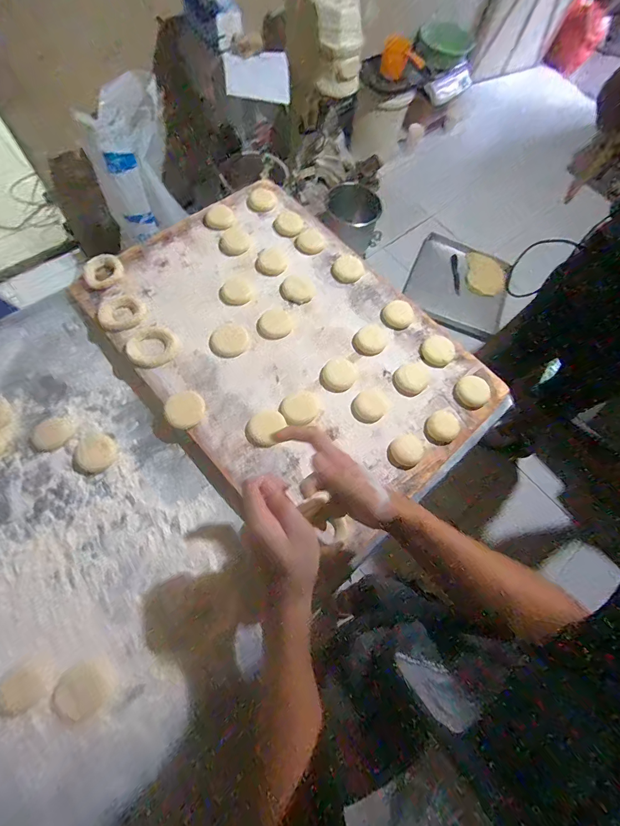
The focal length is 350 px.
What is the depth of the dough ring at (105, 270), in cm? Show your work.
Opposite edges: (82, 272), (124, 272)
Actual size ~ 7.0 cm
Size in pixels = 124 - 82 = 42 px
Depth = focal length * actual size / size in pixels = 350 * 7.0 / 42 = 58.3 cm
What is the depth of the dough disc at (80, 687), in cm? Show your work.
Opposite edges: (52, 691), (115, 691)
Actual size ~ 7.2 cm
Size in pixels = 115 - 52 = 63 px
Depth = focal length * actual size / size in pixels = 350 * 7.2 / 63 = 40.0 cm
